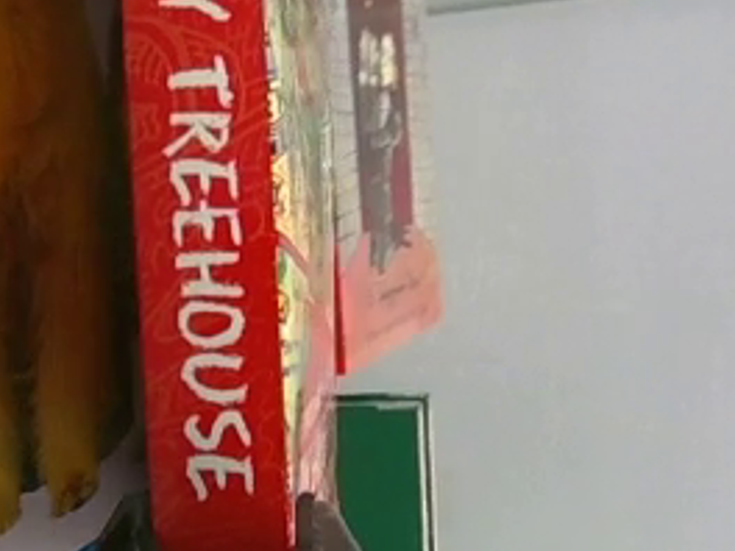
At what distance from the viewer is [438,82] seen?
0.879 metres

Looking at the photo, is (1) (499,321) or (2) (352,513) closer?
(2) (352,513)

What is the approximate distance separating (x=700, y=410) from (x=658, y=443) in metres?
0.039

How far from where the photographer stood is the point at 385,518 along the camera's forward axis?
67.1 centimetres

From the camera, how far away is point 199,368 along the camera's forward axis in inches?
4.76

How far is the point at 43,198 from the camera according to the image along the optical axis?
0.177 meters

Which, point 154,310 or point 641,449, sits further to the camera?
point 641,449

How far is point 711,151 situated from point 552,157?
0.112m

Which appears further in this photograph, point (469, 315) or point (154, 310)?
point (469, 315)

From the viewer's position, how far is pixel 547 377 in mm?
861

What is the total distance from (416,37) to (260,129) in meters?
0.348

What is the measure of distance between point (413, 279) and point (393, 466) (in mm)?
256

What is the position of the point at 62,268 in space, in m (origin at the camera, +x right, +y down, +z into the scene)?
(-0.051, -0.001, 0.181)

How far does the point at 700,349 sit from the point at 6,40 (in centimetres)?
73.2

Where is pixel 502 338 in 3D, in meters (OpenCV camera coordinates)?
(0.104, 0.050, 0.869)

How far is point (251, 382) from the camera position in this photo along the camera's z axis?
0.121 m

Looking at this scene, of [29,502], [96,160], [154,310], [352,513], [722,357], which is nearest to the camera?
[154,310]

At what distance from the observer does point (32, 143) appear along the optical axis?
0.574ft

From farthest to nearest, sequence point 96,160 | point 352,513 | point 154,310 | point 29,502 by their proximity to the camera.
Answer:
point 352,513 > point 96,160 > point 29,502 > point 154,310

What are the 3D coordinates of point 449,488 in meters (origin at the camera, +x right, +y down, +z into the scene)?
(0.065, 0.172, 0.880)

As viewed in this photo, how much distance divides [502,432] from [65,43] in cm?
71.9

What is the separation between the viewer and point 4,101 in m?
0.168

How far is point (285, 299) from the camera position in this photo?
0.411ft
